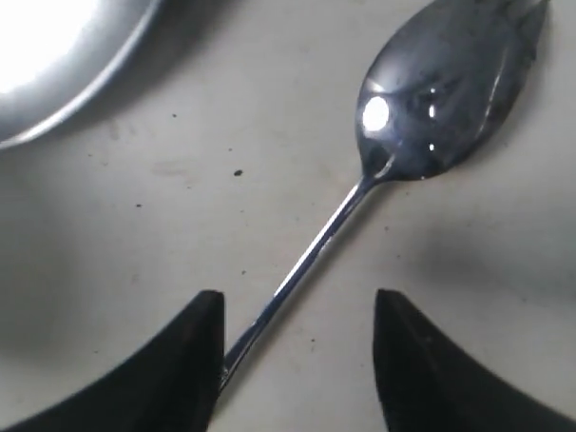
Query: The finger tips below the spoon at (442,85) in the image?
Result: Yes.
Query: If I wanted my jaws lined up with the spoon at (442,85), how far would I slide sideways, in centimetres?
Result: Estimate: 4.0 centimetres right.
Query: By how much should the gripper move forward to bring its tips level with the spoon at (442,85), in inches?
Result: The spoon at (442,85): 1.3 inches.
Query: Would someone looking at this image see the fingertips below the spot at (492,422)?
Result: No.
